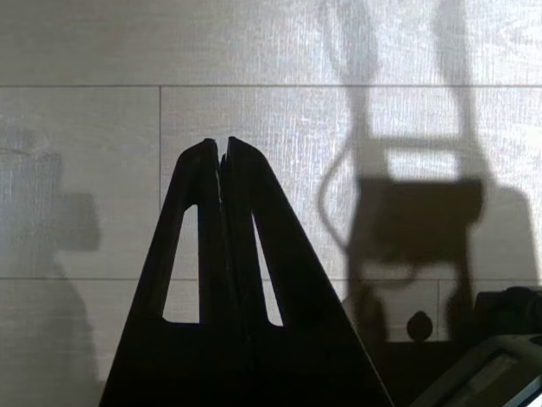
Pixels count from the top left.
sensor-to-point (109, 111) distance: 54.6 cm
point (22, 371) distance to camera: 55.1 cm
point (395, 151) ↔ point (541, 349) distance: 24.8 cm
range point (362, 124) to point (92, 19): 29.1 cm
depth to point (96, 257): 55.5 cm
